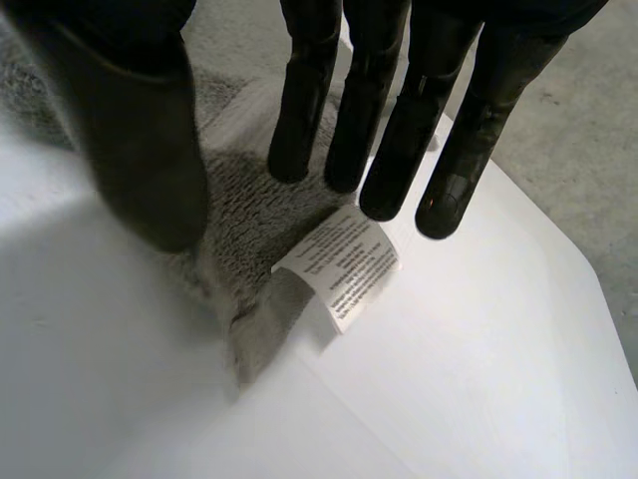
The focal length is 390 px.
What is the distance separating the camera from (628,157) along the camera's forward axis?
527 millimetres

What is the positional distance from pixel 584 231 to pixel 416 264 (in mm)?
498

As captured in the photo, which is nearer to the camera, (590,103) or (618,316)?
(590,103)

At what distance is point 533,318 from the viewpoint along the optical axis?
30.5 centimetres

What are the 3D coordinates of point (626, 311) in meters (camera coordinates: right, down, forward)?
(0.486, 0.118, 0.608)

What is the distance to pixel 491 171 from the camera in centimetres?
54.7

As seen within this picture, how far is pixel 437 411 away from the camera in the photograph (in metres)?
0.170

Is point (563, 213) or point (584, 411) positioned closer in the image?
point (584, 411)

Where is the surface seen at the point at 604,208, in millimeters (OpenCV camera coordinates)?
(419, -41, 563)

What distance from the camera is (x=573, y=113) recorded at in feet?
1.748

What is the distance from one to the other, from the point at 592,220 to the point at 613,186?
55mm

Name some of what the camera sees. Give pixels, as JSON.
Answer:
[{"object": "white care label", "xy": [345, 261]}]

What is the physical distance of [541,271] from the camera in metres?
0.398

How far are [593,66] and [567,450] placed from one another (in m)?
0.492

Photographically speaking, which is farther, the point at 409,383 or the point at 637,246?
the point at 637,246

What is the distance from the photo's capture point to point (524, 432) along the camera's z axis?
8.06 inches

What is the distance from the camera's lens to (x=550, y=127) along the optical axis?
550 millimetres
